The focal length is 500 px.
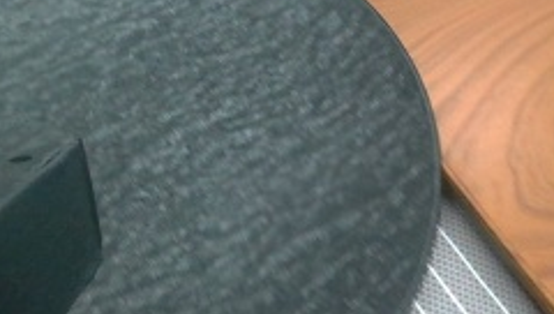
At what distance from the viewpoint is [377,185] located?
0.549ft

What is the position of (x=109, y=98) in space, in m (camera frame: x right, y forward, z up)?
(-0.060, 0.189, 0.021)

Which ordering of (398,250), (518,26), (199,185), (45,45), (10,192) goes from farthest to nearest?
(518,26), (45,45), (199,185), (398,250), (10,192)

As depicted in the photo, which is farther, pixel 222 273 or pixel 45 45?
pixel 45 45

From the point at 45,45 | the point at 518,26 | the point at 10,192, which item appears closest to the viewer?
the point at 10,192

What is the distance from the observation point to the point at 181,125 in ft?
0.609

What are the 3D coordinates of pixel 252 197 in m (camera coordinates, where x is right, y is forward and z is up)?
(-0.008, 0.172, -0.014)

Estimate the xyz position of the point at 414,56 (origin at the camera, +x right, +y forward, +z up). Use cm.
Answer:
(5.8, 21.3, 4.2)

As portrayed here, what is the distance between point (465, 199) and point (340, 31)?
80mm

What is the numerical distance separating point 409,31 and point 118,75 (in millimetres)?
121

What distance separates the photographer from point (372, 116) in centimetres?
18.1

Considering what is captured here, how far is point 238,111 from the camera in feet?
0.619

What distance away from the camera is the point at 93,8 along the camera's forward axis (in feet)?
0.673

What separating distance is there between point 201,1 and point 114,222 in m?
0.096

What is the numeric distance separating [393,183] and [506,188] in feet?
0.170

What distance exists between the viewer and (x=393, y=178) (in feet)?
0.550

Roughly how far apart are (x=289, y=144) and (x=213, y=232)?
0.042 meters

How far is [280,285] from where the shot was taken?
0.153m

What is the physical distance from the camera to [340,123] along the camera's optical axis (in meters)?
0.182

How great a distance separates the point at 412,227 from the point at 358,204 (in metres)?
0.019

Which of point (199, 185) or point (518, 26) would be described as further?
point (518, 26)

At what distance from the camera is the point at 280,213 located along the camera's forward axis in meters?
0.167

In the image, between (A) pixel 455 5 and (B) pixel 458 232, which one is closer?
(B) pixel 458 232
